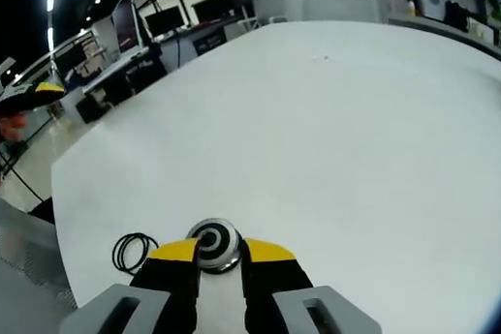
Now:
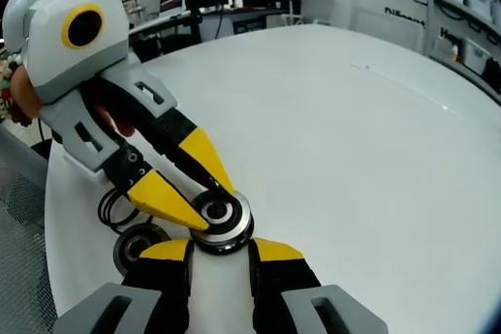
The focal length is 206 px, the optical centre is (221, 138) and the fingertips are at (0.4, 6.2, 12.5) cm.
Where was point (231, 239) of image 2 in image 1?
[223, 261]
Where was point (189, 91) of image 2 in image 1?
[166, 128]
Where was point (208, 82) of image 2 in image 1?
[181, 115]
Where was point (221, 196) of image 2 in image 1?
[210, 225]
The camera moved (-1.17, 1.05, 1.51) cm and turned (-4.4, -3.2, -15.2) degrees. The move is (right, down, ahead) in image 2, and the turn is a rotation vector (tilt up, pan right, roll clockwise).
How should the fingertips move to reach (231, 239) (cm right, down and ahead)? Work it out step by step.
Match in image 1: (223, 261)
Lens distortion: too large to triangulate
Depth by eye ≈ 11.1 cm
Right of the camera ≈ 0.6 cm
Down from the camera ≈ 5.9 cm
Offset = (right, down, depth) - fingertips = (0.6, 5.9, 11.1) - (0.4, 6.2, 12.5) = (0.2, -0.3, -1.4) cm
Between the fingers? yes
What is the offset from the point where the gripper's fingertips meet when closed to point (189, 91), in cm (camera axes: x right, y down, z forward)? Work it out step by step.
Match in image 1: (166, 128)
Lens distortion: small
Without the rotation = (166, 128) rotated by (4.4, 3.2, 15.2) degrees = (184, 100)
Parallax in y = 100 - 91 = 9 px, too small to triangulate
Depth by eye ≈ 31.2 cm
Right of the camera ≈ -5.0 cm
Down from the camera ≈ -7.4 cm
Offset = (right, down, depth) - fingertips = (-5.0, -7.4, 31.2) - (0.4, 6.2, 12.5) = (-5.4, -13.6, 18.7) cm
Between the fingers? no
